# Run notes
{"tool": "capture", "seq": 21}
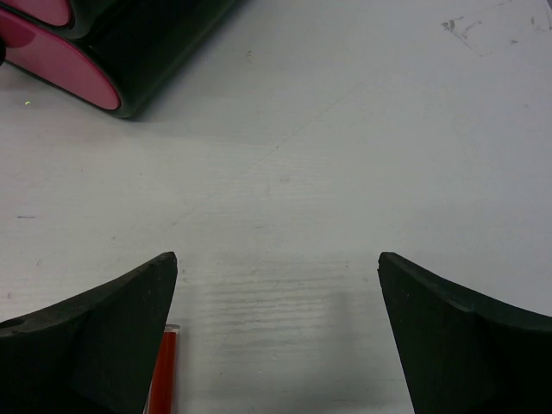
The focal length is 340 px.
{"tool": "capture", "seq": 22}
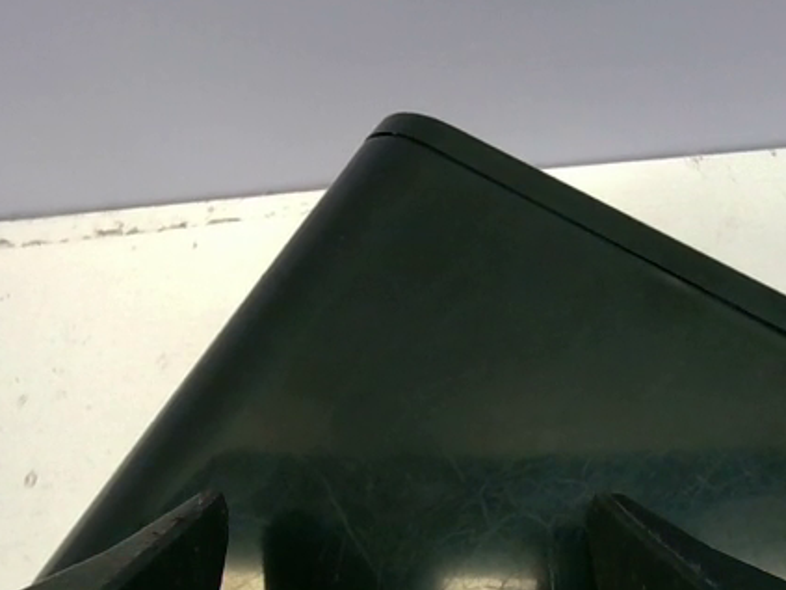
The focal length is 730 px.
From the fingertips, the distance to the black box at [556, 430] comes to 38 mm.
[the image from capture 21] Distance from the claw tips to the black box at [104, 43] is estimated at 147 mm.
